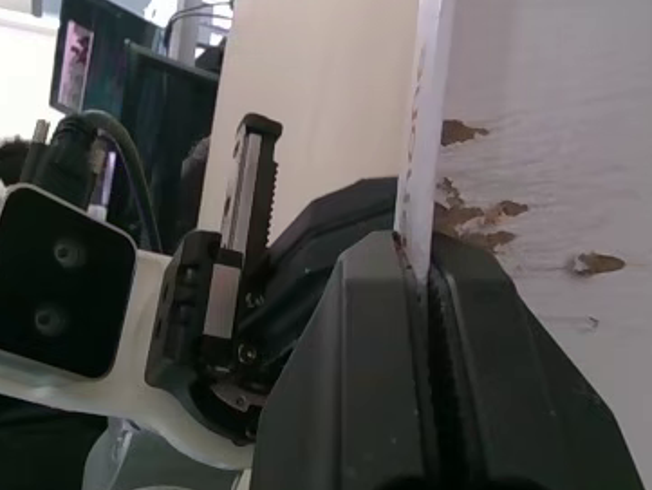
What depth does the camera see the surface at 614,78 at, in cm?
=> 11.5cm.
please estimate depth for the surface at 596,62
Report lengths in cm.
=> 11.4cm.
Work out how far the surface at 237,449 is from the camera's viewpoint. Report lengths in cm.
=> 18.6cm.
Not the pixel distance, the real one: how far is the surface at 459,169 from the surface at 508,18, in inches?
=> 1.0in.
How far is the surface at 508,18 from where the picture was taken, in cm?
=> 11.1cm.
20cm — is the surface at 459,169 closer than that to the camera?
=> Yes.
